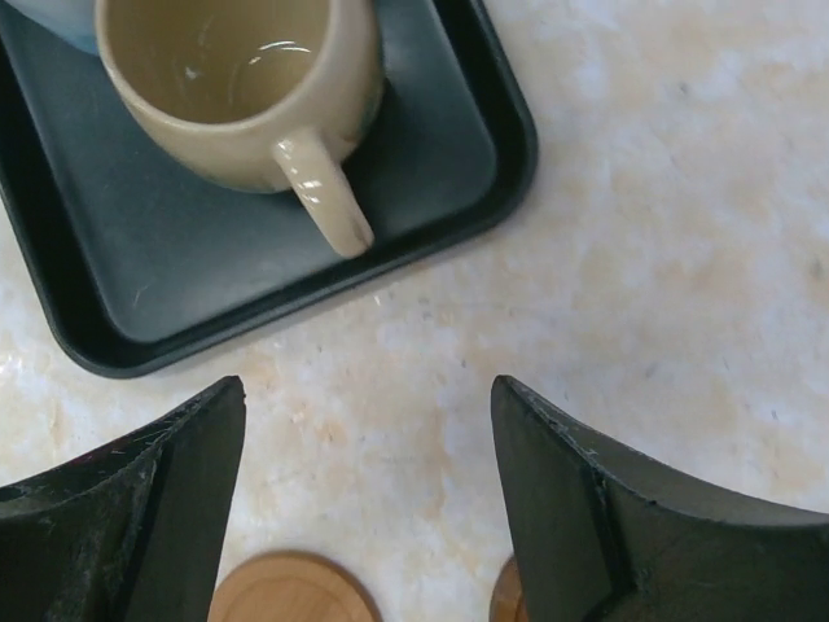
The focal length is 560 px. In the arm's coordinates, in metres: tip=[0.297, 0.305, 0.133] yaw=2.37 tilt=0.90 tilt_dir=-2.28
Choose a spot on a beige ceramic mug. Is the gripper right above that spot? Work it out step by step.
Beige ceramic mug: at (246, 77)
Spot straight below the gripper: (392, 364)
Error right in the picture ~ -0.065 m
Error up in the picture ~ 0.131 m
Picture right, in the arm's axes = (cos(yaw), sin(yaw)) = (cos(2.37), sin(2.37)) = (-0.717, 0.697)
Picture up, in the arm's axes = (-sin(yaw), cos(yaw)) = (-0.697, -0.717)
Move = error right * picture right + error up * picture up = -0.065 * (-0.717, 0.697) + 0.131 * (-0.697, -0.717) = (-0.045, -0.139) m
New position = tip + move = (0.297, 0.305) + (-0.045, -0.139) = (0.252, 0.166) m
Distance to move = sqrt((-0.045)**2 + (-0.139)**2) = 0.146 m
Lined up (within 0.02 m)? 0.146 >= 0.02, so no
